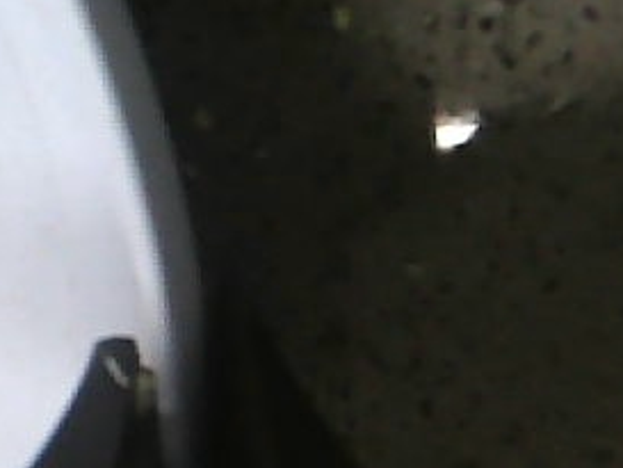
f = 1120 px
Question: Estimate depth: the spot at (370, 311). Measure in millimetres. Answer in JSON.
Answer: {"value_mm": 139}

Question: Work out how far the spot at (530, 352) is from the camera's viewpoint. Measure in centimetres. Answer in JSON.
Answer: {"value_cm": 13.4}

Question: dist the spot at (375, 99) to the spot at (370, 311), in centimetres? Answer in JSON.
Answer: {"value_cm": 2.6}

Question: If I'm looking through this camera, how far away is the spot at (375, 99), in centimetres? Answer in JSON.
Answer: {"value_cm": 13.2}

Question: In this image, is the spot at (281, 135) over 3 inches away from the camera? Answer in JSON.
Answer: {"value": true}

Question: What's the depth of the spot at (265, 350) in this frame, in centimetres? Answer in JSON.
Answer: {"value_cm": 11.0}

